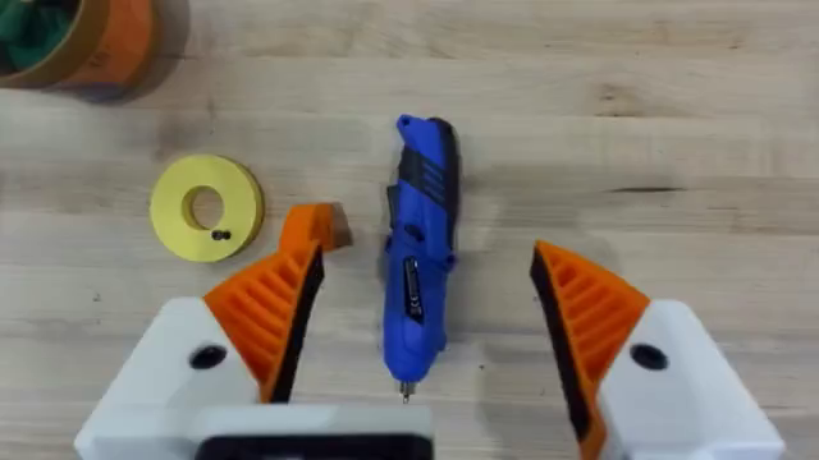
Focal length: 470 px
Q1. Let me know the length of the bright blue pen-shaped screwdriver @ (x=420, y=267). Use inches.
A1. 8.5 in

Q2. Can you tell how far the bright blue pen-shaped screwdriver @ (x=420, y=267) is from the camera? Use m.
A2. 0.346 m

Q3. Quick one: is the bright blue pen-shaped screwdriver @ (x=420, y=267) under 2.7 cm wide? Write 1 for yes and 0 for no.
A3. 0

